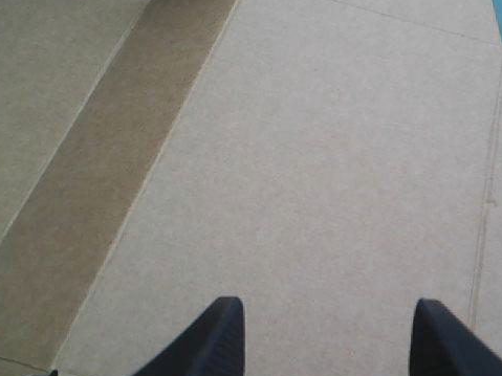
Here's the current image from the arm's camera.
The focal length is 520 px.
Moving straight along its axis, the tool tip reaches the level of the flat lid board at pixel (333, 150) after 20.3 centimetres.
